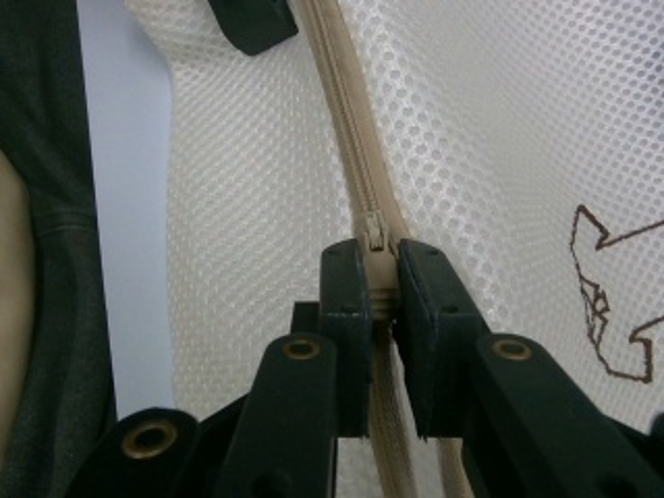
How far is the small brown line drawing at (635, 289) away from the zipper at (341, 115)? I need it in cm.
12.7 cm.

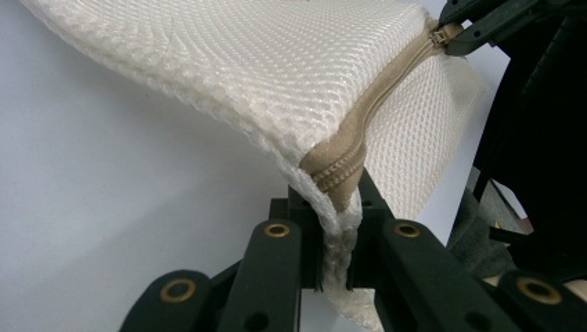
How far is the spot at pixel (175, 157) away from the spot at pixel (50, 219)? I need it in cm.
3.9 cm.

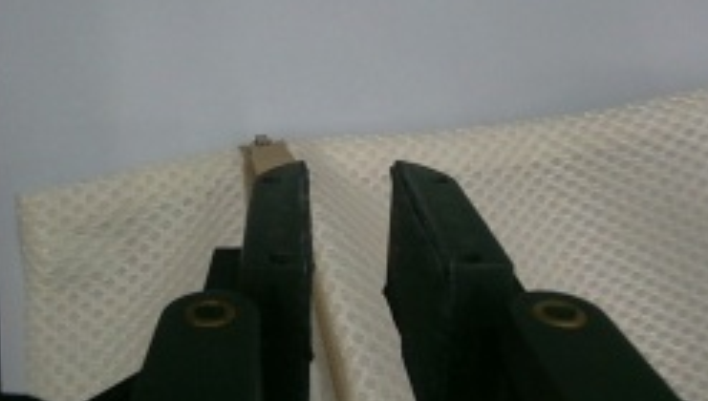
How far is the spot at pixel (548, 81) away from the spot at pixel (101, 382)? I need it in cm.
15.9 cm.

